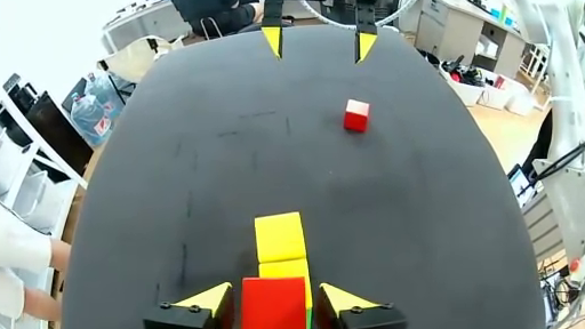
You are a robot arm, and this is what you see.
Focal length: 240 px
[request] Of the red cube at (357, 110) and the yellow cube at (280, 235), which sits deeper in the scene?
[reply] the red cube
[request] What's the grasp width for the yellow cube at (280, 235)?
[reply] 0.030 m
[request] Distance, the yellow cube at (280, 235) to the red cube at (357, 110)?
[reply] 0.220 m
